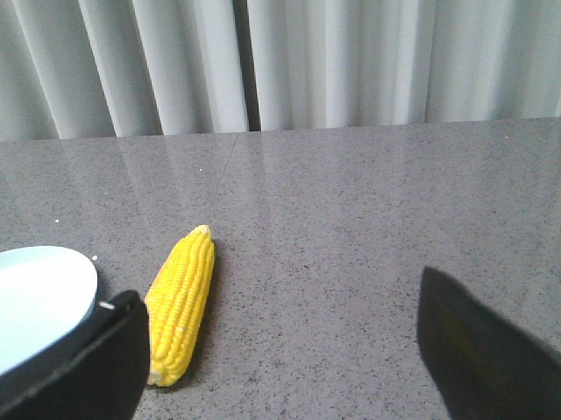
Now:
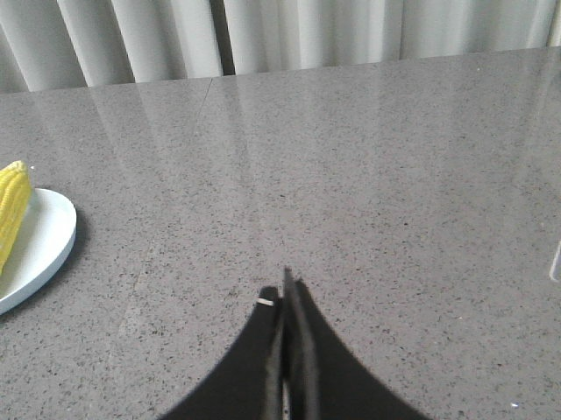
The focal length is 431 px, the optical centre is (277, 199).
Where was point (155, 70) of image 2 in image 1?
[183, 123]
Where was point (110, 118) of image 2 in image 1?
[136, 171]
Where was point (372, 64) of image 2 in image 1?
[398, 126]
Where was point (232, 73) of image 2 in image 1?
[258, 130]
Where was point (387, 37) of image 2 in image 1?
[413, 100]
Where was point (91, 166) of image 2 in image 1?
[115, 223]
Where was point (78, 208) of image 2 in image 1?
[99, 269]
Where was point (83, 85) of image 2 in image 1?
[112, 135]
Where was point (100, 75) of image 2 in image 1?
[129, 126]
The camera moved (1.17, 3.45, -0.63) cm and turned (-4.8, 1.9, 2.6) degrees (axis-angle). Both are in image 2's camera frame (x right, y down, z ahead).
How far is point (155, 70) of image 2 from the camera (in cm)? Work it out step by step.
Match in image 1: (183, 123)
Lens distortion: small
Without the rotation = (183, 123) rotated by (4.8, -1.9, -2.6) degrees = (162, 89)
Parallax in y = 89 - 70 = 19 px
Pixels from centre = 89 - 199 = -110 px
Depth = (focal length * move down - pixels from centre * move ahead) / parallax = (431 * 3.45 - (-110) * (-0.63)) / 19 = (1486.95 - 69.3) / 19 = 1417.65 / 19 = 74.6 cm
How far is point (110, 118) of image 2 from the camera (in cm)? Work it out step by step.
Match in image 1: (136, 171)
Lens distortion: small
Without the rotation = (136, 171) rotated by (4.8, -1.9, -2.6) degrees = (117, 141)
Parallax in y = 141 - 118 = 23 px
Pixels from centre = 141 - 199 = -58 px
Depth = (focal length * move down - pixels from centre * move ahead) / parallax = (431 * 3.45 - (-58) * (-0.63)) / 23 = (1486.95 - 36.54) / 23 = 1450.41 / 23 = 63.1 cm
